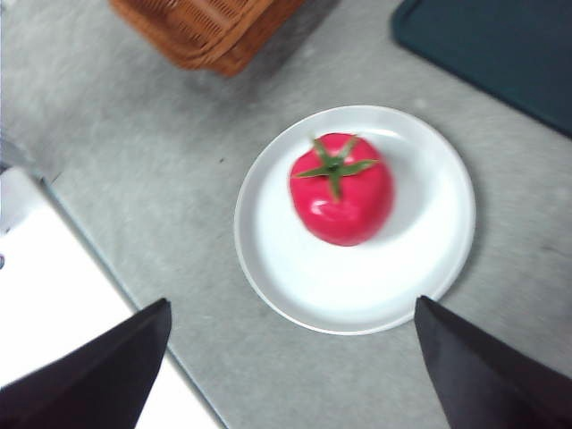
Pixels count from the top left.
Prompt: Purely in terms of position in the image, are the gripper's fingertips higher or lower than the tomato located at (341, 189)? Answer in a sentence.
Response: In the image, the gripper's fingertips appear lower than the tomato located at (341, 189).

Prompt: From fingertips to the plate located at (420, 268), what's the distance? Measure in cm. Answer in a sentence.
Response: The straight-line distance between the gripper tips and the plate located at (420, 268) is 19.8 cm.

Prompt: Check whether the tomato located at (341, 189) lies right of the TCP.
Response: yep

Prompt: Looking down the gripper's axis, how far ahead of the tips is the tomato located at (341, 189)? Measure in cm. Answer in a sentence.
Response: Measured along the approach axis, the fingertips are short of the tomato located at (341, 189) by 16.0 cm.

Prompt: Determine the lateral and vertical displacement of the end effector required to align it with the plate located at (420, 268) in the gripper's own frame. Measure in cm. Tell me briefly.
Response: You'd move 9.3 cm to the right and 7.3 cm down.

